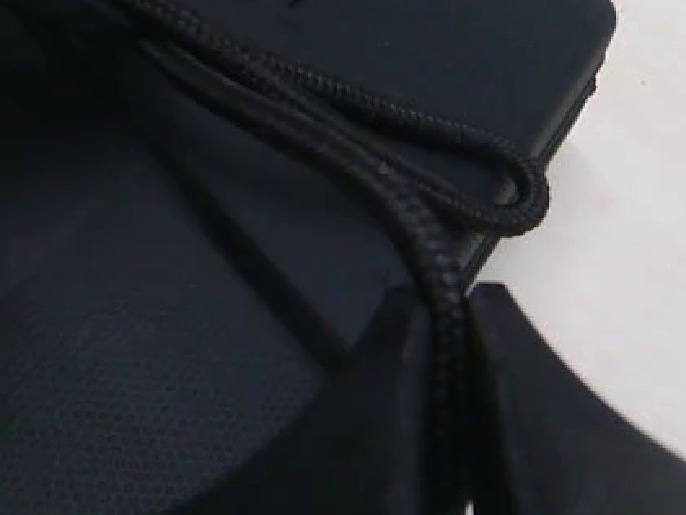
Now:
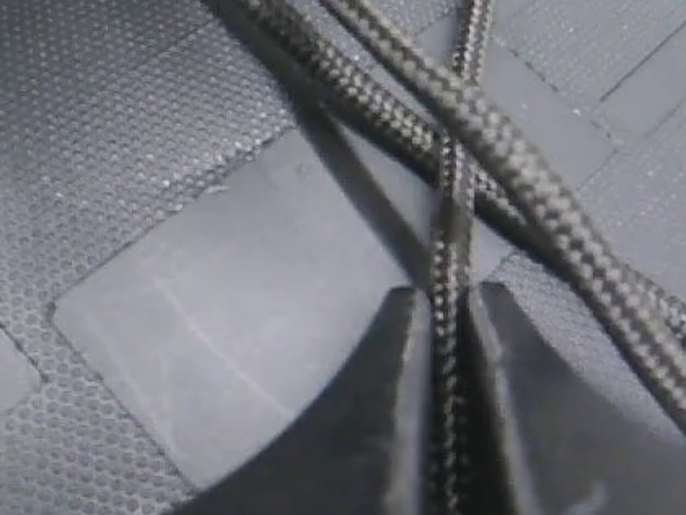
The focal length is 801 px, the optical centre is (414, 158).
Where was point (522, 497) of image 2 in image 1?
on the gripper
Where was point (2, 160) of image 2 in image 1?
out of view
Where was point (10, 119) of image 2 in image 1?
out of view
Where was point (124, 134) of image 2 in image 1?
out of view
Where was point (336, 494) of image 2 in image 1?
on the gripper
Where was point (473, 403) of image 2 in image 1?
on the gripper
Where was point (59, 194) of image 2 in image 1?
out of view
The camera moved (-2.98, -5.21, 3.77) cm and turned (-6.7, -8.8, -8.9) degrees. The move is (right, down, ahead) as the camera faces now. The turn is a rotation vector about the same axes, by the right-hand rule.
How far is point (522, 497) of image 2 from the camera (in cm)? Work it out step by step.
Match in image 1: it moves with the camera, so can't triangulate
Depth ≈ 6.3 cm
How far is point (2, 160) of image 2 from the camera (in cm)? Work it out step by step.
Match in image 1: out of view, so can't triangulate
Depth ≈ 13.2 cm
